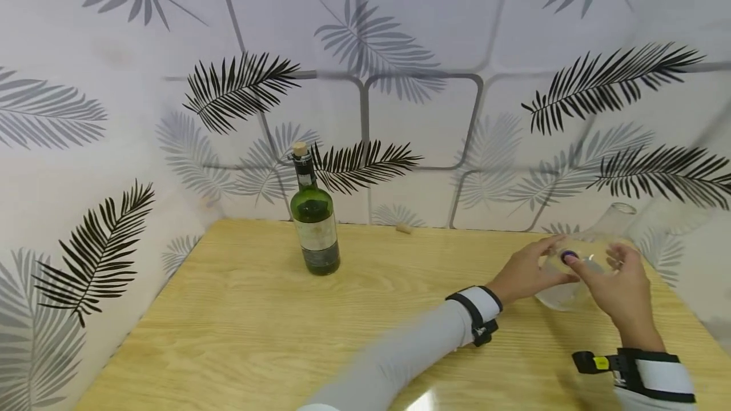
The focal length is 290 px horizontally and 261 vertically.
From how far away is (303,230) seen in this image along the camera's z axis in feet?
1.685

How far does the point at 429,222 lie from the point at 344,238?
20.8cm

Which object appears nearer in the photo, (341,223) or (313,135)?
(313,135)

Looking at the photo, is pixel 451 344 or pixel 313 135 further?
pixel 313 135

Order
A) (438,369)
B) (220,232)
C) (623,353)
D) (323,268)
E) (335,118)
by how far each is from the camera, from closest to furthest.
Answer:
1. (623,353)
2. (438,369)
3. (335,118)
4. (323,268)
5. (220,232)

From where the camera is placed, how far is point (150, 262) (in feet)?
1.847

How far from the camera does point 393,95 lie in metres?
0.496

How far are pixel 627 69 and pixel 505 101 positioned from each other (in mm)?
171

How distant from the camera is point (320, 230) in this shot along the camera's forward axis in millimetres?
517

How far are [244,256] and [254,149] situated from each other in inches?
10.39

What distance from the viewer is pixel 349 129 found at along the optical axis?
55.2 cm

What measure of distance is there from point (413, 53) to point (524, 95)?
0.196 meters

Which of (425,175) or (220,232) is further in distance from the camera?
(220,232)

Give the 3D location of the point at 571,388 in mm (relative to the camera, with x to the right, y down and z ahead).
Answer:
(311, 303, 442)

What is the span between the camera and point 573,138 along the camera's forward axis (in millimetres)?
525

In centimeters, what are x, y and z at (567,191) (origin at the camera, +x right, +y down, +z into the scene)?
(41.9, -3.4, 60.8)

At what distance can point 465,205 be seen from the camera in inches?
25.80

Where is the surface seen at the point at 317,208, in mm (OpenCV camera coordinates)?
(-82, 4, 510)

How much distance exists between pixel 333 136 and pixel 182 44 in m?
0.286

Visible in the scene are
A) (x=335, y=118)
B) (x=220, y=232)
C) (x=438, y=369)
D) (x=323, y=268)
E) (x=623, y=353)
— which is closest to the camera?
(x=623, y=353)

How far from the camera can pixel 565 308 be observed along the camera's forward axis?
535 mm

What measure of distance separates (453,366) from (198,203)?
66.2 cm

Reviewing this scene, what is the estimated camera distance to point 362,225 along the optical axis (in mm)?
724
